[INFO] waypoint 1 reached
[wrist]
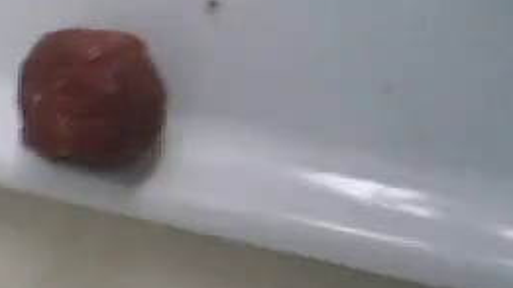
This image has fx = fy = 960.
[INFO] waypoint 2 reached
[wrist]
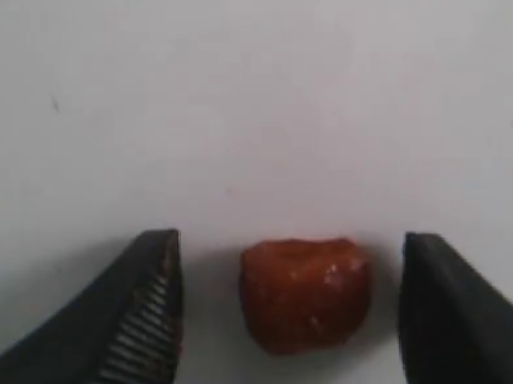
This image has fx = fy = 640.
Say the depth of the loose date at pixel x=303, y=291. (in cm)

That's 11.1 centimetres.

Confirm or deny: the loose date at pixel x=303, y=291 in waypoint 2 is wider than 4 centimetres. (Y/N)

N

